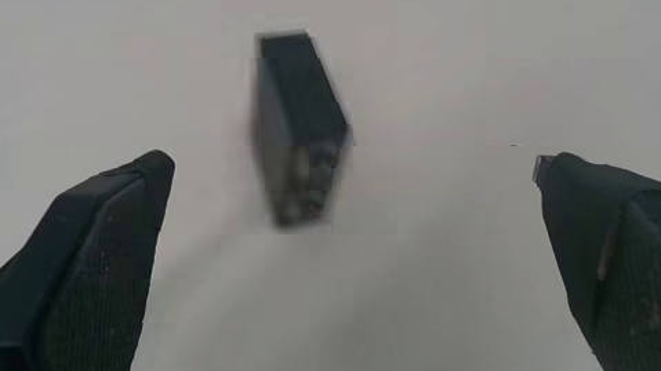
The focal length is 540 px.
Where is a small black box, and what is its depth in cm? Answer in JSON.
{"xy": [301, 130], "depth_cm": 12.9}
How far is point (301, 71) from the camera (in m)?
0.142
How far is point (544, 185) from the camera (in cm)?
9.8
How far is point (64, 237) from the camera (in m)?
0.066
